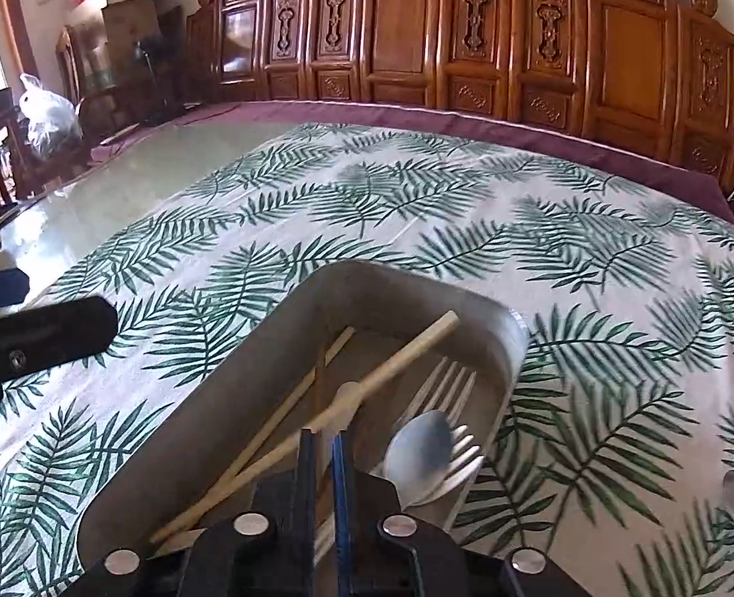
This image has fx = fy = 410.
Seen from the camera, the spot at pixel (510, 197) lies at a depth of 41.2 cm.
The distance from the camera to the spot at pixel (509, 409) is 21.4 cm.
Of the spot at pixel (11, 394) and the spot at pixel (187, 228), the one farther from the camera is the spot at pixel (187, 228).
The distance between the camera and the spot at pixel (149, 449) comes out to 14.5 cm.
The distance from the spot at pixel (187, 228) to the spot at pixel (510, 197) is 34.1 cm.
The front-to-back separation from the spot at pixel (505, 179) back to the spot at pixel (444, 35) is 59.5 cm.
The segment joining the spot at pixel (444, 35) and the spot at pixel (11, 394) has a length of 129.6 cm.
